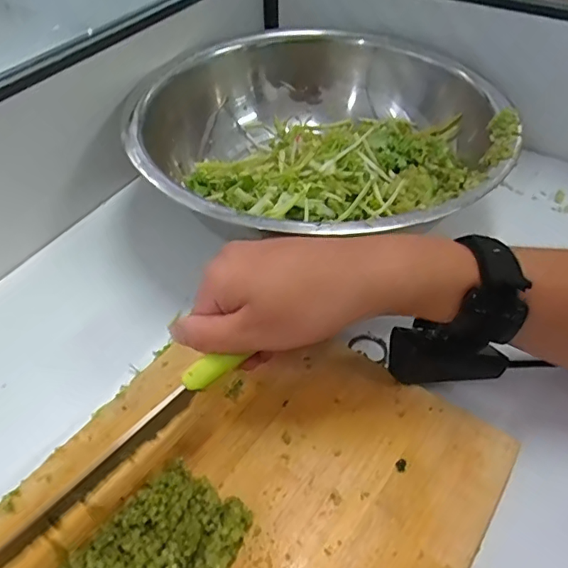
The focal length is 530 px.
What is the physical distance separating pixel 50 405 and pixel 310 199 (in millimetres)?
255

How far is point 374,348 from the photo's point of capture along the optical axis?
38.9cm

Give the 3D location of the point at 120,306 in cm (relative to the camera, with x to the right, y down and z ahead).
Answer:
(-13.3, 1.8, 43.5)

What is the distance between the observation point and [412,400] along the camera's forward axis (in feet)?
1.104

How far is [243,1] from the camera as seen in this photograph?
1.998ft

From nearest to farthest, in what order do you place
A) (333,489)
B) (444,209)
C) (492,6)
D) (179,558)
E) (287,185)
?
(179,558) → (333,489) → (444,209) → (287,185) → (492,6)

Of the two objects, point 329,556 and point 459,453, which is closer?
point 329,556

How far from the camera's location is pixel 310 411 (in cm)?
33.4

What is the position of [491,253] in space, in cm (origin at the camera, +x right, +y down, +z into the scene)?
(11.4, -1.7, 29.3)

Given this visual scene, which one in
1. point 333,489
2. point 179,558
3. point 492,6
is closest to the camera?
point 179,558

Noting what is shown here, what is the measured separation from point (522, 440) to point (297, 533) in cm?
16.0

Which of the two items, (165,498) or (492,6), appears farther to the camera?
(492,6)

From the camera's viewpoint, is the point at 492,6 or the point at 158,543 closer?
the point at 158,543

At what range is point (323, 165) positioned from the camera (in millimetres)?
444

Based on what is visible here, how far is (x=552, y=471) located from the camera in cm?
32.7

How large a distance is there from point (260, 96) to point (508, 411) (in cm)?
34.6

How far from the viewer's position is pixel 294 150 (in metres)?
0.498

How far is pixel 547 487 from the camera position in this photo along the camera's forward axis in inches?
12.66

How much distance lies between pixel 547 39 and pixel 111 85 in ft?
1.590

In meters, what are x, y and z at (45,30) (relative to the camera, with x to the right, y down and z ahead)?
(-0.294, -0.312, 0.658)

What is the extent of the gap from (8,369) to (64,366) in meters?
0.040

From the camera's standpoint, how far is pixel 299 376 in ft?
1.152

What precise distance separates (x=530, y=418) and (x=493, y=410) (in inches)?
0.93
